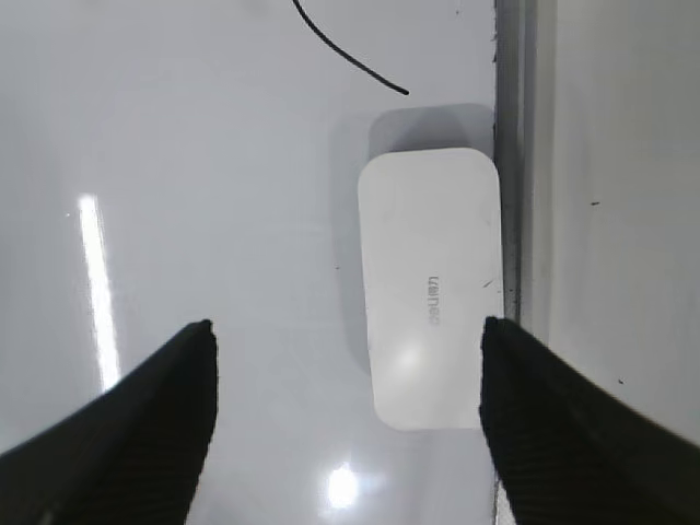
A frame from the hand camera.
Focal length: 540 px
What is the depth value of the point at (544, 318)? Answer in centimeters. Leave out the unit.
26.9
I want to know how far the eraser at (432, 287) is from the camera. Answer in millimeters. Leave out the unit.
237
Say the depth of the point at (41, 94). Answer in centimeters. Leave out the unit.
27.1
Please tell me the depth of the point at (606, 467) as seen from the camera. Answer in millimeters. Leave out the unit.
68
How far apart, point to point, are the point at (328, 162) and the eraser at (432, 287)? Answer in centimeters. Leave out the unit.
7.9
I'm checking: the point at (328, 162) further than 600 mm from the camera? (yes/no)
no
